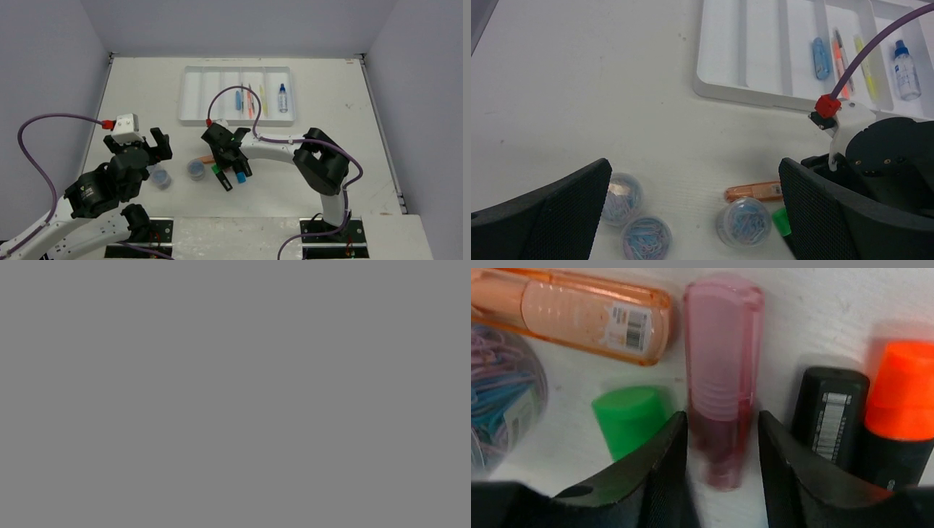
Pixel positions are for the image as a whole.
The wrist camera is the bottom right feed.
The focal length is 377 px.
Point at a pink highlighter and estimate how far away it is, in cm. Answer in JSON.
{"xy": [723, 357], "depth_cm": 12.4}
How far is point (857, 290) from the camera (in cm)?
12.7
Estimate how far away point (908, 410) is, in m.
0.129
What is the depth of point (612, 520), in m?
0.052
